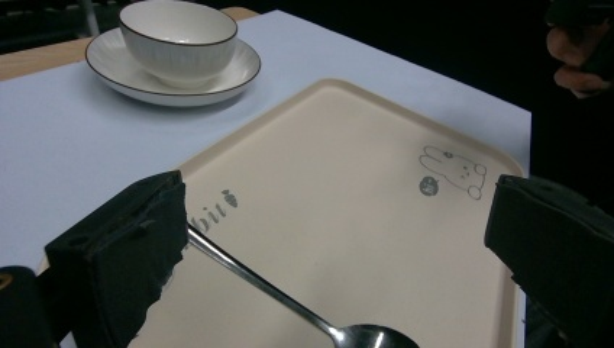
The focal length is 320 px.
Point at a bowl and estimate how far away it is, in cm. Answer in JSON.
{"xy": [177, 32], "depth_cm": 36.0}
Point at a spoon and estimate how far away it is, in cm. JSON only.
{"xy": [365, 335], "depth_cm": 18.7}
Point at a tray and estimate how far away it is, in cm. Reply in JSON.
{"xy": [339, 193], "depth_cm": 28.2}
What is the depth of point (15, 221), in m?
0.206
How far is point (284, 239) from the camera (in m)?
0.234
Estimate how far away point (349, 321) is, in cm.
19.9
